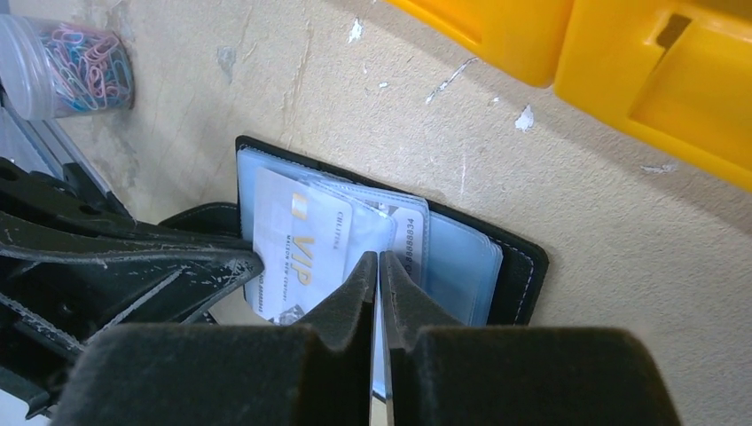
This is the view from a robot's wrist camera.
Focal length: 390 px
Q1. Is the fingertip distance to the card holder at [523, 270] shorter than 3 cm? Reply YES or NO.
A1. NO

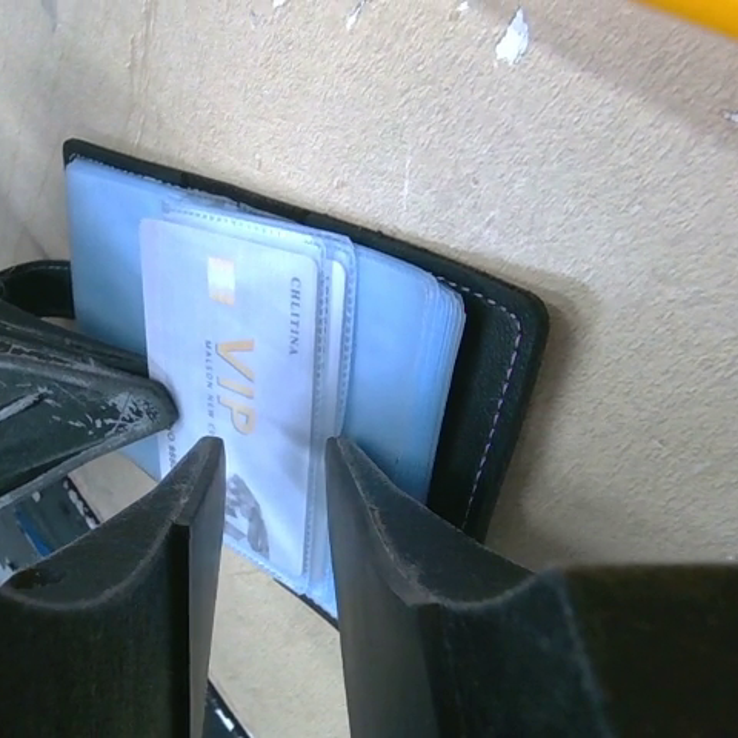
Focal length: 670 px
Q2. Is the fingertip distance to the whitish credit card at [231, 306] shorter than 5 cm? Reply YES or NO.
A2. YES

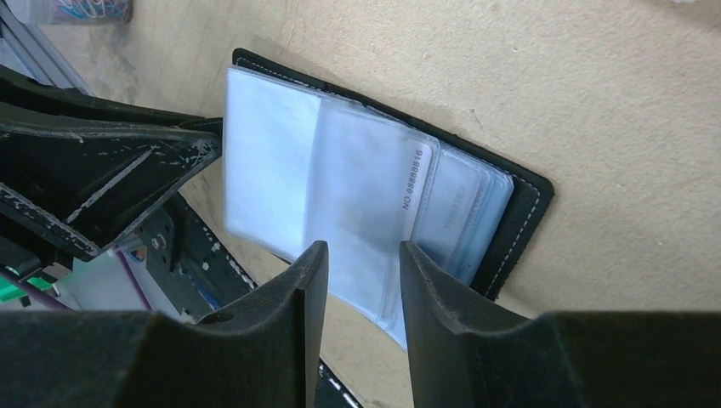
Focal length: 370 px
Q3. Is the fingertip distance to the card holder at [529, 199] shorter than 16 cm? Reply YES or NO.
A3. YES

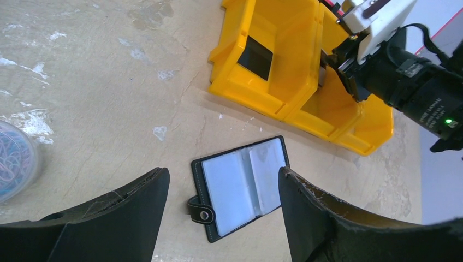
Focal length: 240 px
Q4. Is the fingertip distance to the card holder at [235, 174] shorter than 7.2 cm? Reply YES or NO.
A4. NO

